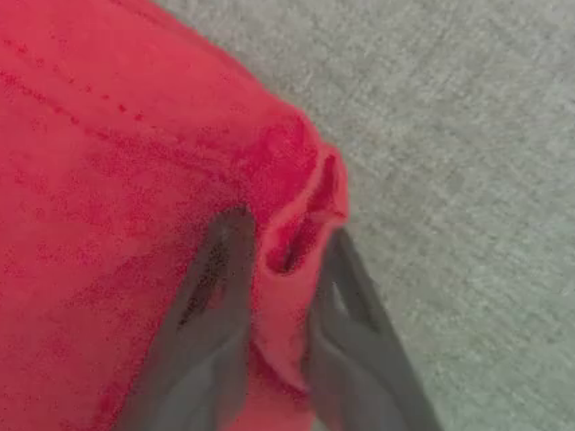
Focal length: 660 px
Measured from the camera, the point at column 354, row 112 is 122 millimetres away.
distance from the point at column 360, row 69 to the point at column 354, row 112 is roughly 8 millimetres
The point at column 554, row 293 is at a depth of 128 millimetres.
